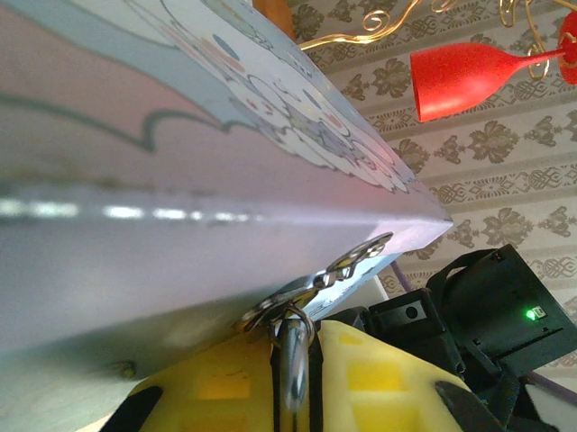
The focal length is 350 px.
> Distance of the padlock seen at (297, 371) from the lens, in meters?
Around 0.065 meters
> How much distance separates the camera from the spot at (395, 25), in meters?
Around 0.462 meters
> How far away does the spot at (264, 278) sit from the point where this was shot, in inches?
Around 2.5 inches
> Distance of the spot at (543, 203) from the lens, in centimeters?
Around 53.8 centimeters
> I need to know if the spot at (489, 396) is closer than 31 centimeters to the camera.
Yes
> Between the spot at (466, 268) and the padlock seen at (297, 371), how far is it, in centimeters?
Around 20.4 centimeters
